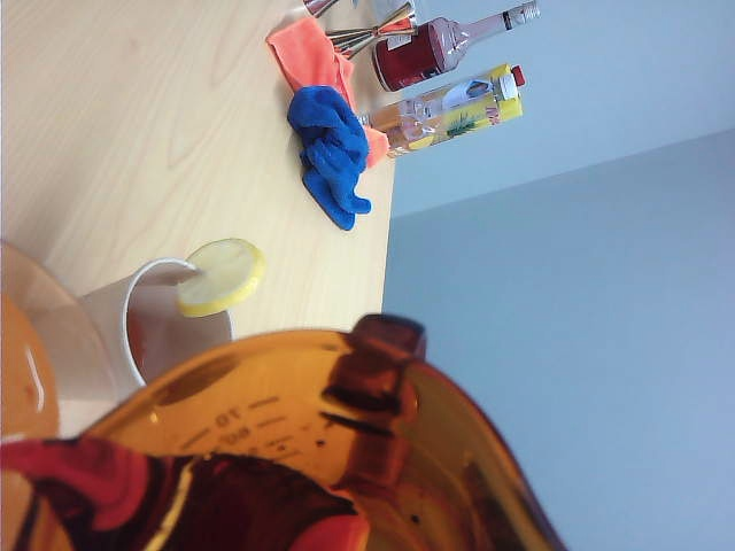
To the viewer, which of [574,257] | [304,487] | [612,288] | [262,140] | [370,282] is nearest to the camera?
[304,487]

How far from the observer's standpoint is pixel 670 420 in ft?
5.04

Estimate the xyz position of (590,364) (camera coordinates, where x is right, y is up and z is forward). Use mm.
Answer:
(716, -300, 1733)

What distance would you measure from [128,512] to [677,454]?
5.675 feet

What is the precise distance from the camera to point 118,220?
357 millimetres

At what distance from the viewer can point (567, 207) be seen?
7.216 ft

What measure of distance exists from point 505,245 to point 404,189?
556mm

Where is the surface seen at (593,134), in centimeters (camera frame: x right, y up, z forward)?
(89.4, 56.8, 214.3)

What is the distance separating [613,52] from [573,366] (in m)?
1.11

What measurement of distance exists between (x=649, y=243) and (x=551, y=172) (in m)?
0.56

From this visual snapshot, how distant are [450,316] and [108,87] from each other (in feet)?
5.96

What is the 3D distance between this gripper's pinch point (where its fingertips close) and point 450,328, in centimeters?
198.8

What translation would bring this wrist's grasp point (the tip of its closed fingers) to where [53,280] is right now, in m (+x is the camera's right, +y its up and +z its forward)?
(-0.174, 0.033, 0.203)

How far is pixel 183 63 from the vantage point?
45.4 cm

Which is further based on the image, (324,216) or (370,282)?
(370,282)

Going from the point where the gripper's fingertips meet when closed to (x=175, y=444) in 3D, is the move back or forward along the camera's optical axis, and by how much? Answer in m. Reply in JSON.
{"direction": "back", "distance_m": 0.021}

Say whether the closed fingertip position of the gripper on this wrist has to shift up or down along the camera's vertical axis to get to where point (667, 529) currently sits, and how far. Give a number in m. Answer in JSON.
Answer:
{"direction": "down", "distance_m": 0.637}

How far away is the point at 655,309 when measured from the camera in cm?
176.0

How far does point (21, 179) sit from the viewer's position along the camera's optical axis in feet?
0.98

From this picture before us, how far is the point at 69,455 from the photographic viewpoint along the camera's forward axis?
6.6 cm

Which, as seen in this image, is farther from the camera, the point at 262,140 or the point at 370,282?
the point at 370,282

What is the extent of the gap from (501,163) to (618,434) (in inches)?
48.20

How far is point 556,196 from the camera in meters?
2.26

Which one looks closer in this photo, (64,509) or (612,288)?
(64,509)

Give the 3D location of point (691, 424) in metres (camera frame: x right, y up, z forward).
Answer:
(0.913, -0.432, 1.507)

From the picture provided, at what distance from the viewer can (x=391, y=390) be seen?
0.08 meters

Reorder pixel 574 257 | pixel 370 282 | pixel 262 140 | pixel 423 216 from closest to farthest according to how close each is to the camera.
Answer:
pixel 262 140
pixel 370 282
pixel 574 257
pixel 423 216
